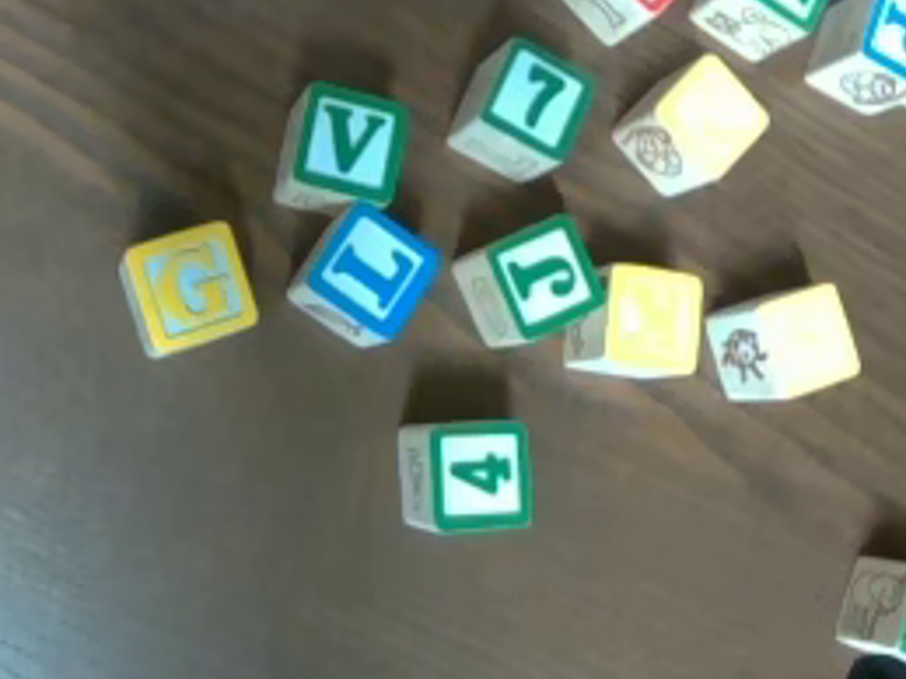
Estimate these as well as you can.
Query: Seen from the camera, does reaching the blue-lettered cube at (362, 285) from its left put the hand between the block at (183, 271) and the blue-lettered cube at (362, 285)?
A. yes
B. no
Result: A
Query: To keep a tool well away from the block at (183, 271), on which side of the blue-lettered cube at (362, 285) should it wait, left or right in the image?
A. left
B. right
Result: B
